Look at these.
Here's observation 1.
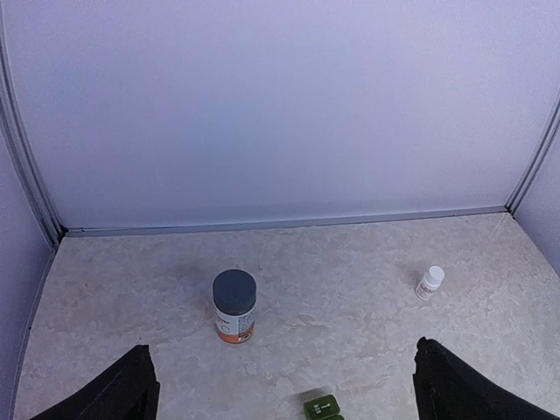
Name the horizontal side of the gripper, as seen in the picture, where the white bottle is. right
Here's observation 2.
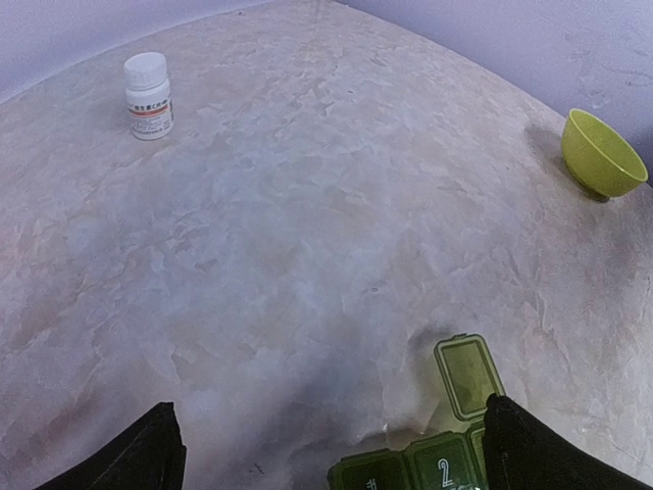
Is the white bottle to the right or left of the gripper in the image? left
